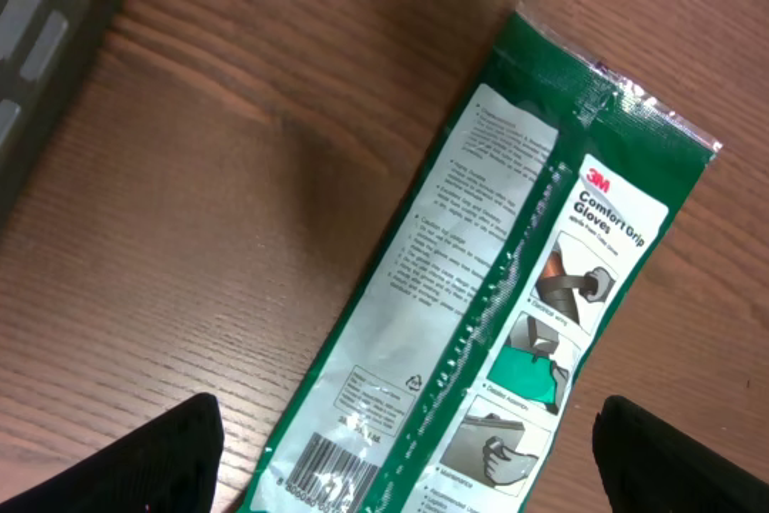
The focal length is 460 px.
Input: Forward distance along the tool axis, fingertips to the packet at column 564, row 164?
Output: About 17 centimetres.
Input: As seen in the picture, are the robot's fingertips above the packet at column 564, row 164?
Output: No.
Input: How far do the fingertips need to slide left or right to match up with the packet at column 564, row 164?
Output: 8 centimetres right.
